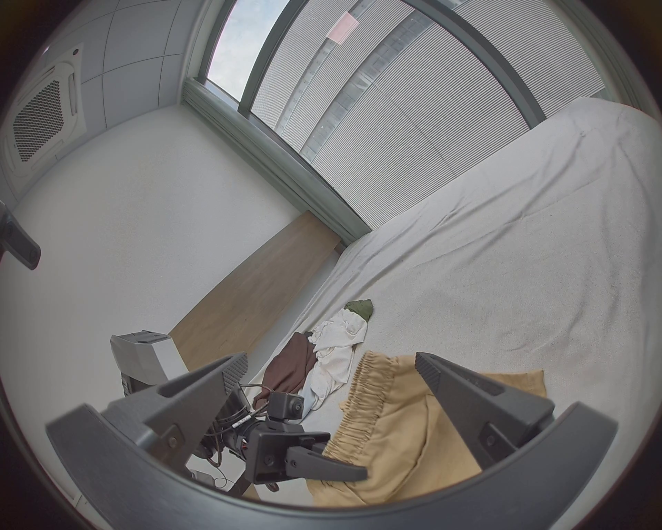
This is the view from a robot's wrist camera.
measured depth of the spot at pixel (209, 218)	104.5 cm
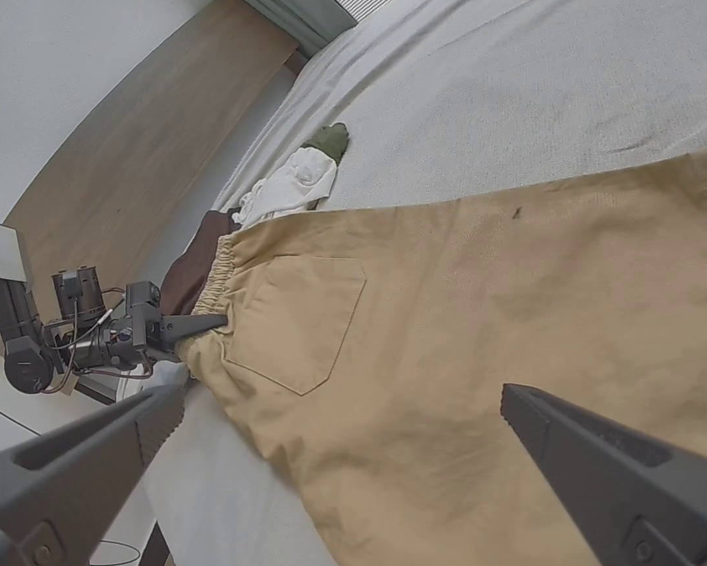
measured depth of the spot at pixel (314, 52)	120.6 cm
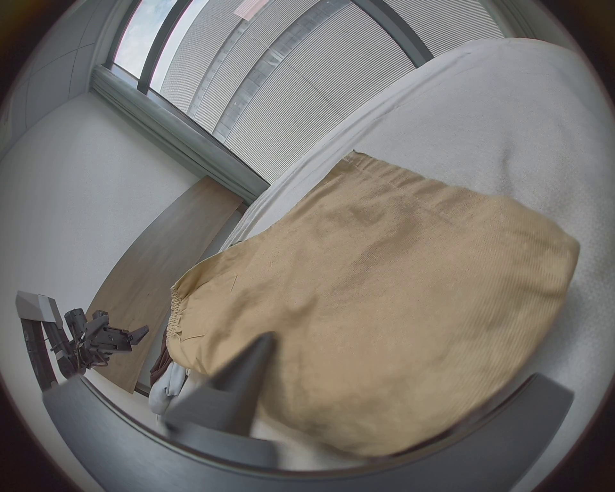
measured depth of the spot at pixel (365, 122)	33.9 cm
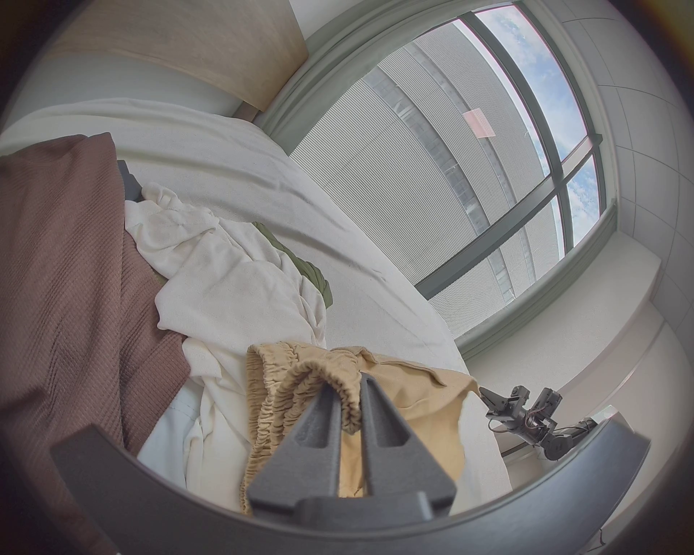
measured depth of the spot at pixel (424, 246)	128.5 cm
